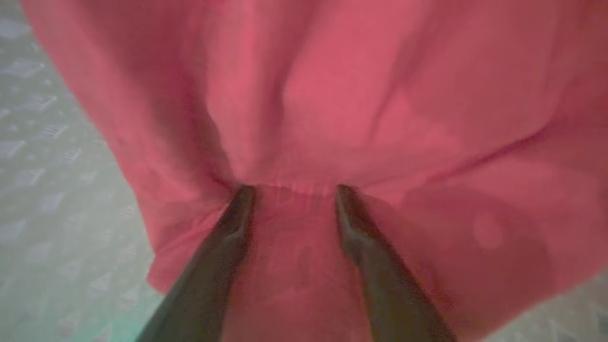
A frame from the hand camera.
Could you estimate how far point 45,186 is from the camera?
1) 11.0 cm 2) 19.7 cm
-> 2
